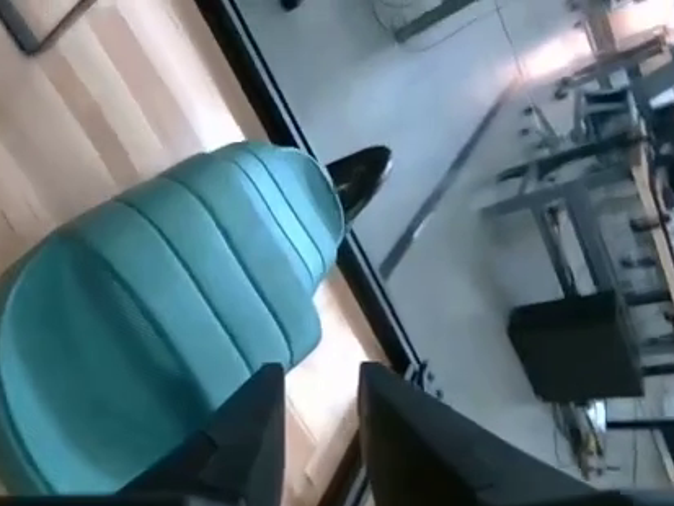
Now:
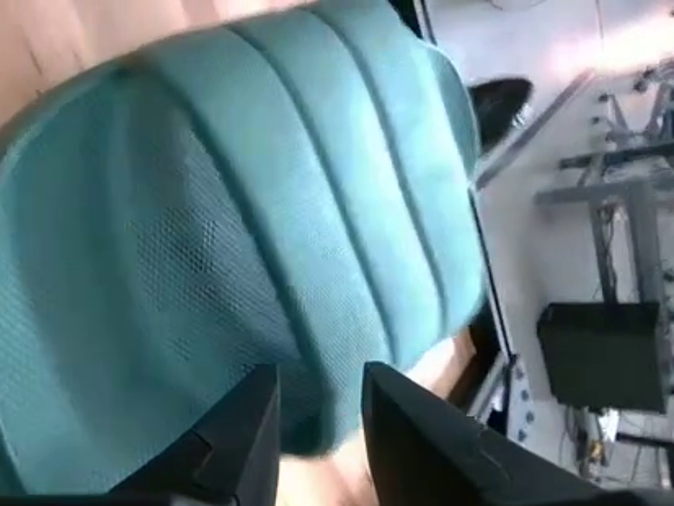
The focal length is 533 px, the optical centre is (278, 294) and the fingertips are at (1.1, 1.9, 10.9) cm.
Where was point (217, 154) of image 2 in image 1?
[122, 281]
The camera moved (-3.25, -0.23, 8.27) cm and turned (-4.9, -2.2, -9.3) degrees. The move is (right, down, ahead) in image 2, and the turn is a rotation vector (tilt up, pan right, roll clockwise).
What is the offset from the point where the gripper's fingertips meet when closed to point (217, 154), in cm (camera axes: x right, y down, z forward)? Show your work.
Same point in image 1: (122, 281)
Lens distortion: small
Corrected for the turn = (122, 281) rotated by (4.9, 2.2, 9.3) degrees = (151, 212)
Shift in x = 151 - 217 = -66 px
Pixels from centre = 151 - 278 = -127 px
Depth = (focal length * move right - pixels from centre * move ahead) / shift = (533 * (-3.25) - (-127) * 8.27) / (-66) = (-1732.25 - (-1050.29)) / (-66) = -681.96 / (-66) = 10.3 cm
Right of the camera = (x - centre x) * depth / focal length = (217 - 278) * 10.3 / 533 = -1.2 cm
Down from the camera = (y - centre y) * depth / focal length = (154 - 294) * 10.3 / 533 = -2.7 cm
From the fingertips = (right, down, depth) - fingertips = (-1.2, -2.7, 10.3) - (1.1, 1.9, 10.9) = (-2.3, -4.6, -0.6) cm
If I closed now, would that point be between the fingertips? no
